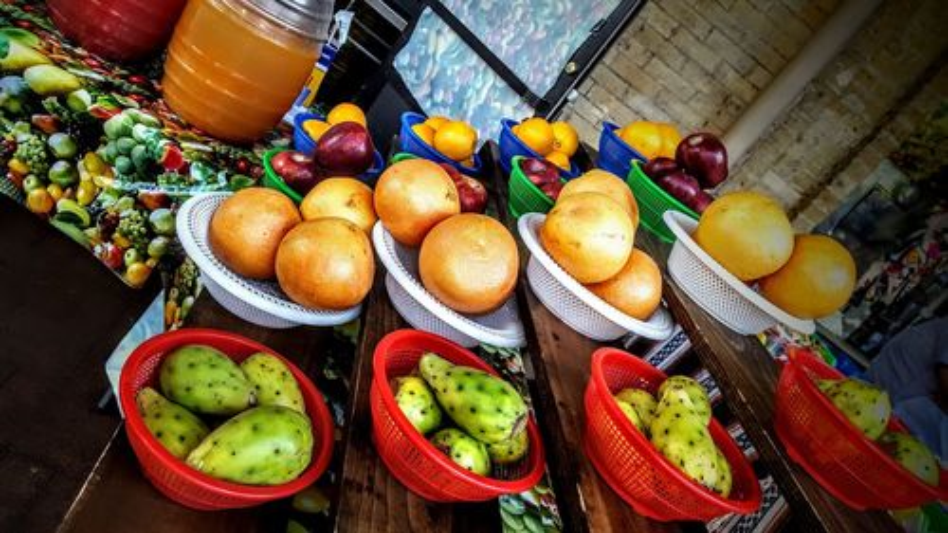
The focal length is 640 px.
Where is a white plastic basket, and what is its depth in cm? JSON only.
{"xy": [239, 287], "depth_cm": 61.4}
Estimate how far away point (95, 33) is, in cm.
87.2
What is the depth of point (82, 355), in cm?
89.0
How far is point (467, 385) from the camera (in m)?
0.530
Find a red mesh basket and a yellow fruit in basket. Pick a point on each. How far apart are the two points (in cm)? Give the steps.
Red mesh basket: at (179, 469), depth ≈ 43.1 cm
Yellow fruit in basket: at (746, 234), depth ≈ 64.2 cm
Offset across the image ≈ 50.2 cm
Depth offset = 64.2 − 43.1 = 21.1 cm
Distance = √(offset across the image² + depth offset²) = √(50.2² + 21.1²) = 54.5 cm
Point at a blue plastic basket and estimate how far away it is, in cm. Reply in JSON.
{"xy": [311, 148], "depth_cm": 96.1}
